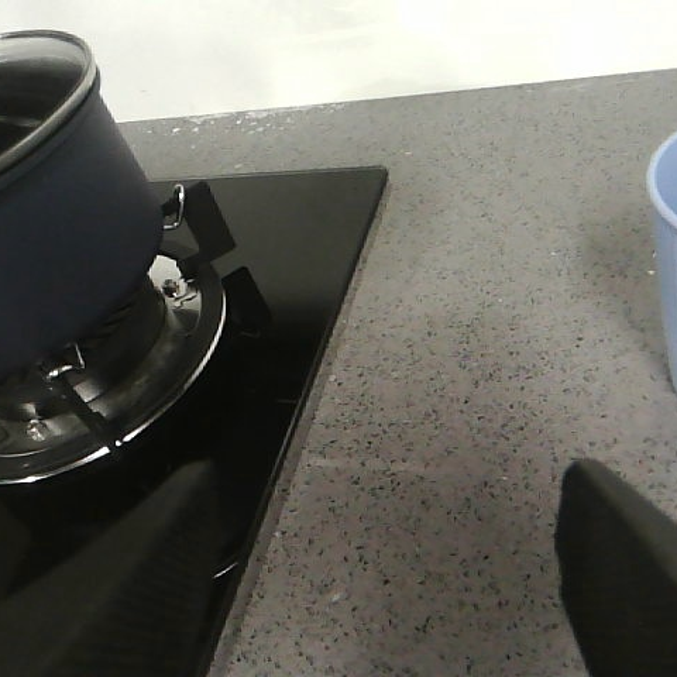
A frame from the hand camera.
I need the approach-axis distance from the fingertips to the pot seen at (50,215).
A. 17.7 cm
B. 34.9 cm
A. 17.7 cm
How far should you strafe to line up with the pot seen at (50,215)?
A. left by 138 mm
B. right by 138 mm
A. left by 138 mm
